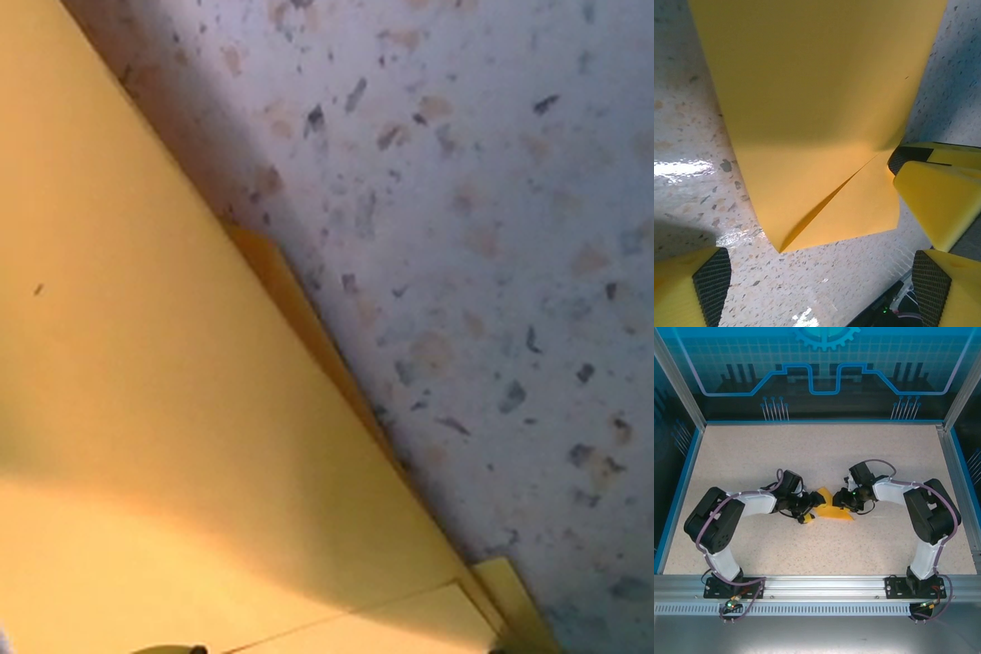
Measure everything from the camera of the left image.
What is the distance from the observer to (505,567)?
86mm

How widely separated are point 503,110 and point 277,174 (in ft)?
0.084

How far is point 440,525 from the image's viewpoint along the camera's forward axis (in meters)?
0.090

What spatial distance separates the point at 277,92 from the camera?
0.285 feet

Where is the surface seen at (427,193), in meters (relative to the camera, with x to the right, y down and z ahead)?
(0.009, -0.012, 0.080)

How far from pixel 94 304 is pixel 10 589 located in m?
0.064

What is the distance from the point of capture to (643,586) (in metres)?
0.078

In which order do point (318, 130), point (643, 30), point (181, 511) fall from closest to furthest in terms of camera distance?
point (643, 30), point (318, 130), point (181, 511)

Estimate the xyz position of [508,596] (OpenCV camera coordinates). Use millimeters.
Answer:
(18, 27, 87)

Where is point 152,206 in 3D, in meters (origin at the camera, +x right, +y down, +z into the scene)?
(-0.020, -0.013, 0.099)

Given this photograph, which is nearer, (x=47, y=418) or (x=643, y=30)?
(x=643, y=30)

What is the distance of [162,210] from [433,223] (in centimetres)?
3.4

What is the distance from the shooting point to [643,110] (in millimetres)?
67

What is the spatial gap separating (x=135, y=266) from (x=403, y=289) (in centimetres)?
3.5

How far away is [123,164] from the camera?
0.099 meters

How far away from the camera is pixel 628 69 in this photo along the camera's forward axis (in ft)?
0.218

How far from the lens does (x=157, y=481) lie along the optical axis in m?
0.112

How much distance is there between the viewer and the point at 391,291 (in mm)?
85

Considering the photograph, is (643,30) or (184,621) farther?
(184,621)

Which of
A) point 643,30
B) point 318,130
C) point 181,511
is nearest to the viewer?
point 643,30

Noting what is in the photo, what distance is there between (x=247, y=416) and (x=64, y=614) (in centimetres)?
6.1
